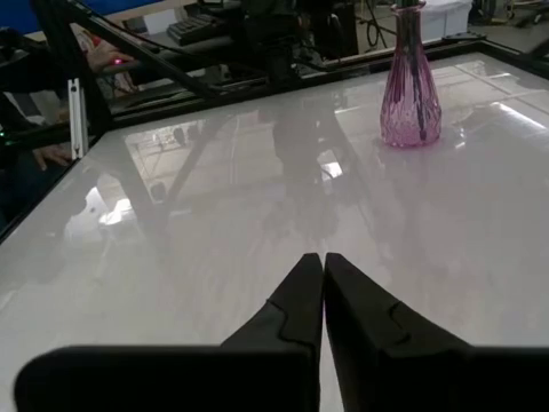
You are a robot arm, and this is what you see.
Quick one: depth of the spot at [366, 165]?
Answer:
roughly 389 millimeters
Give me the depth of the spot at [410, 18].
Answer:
roughly 363 millimeters
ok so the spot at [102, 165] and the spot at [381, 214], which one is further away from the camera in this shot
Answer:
the spot at [102, 165]
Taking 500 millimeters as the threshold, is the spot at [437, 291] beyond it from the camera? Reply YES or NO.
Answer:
NO
